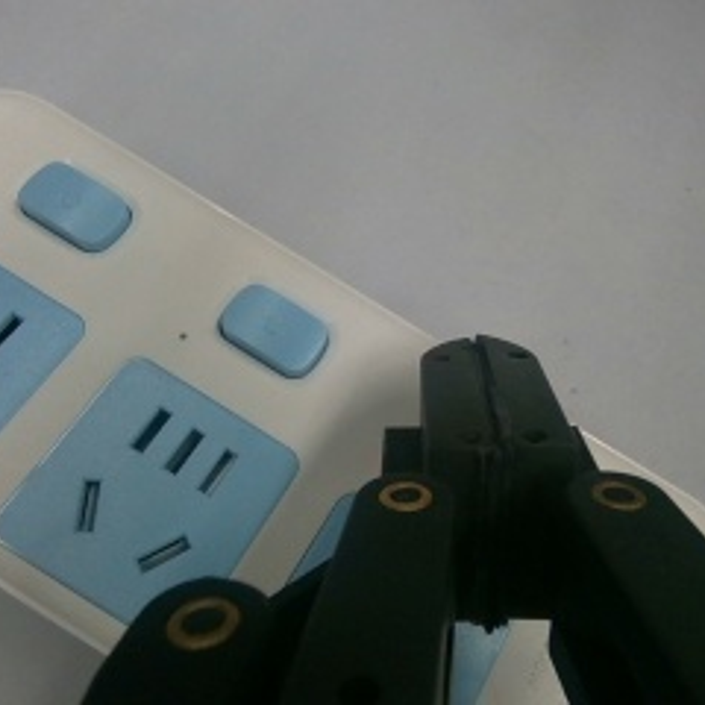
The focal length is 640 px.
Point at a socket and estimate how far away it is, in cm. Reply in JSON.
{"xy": [136, 512], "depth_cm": 10.0}
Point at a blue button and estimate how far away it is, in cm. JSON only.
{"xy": [69, 204], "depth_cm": 11.4}
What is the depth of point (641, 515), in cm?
6.4
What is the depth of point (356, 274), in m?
0.15
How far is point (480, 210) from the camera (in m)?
0.16
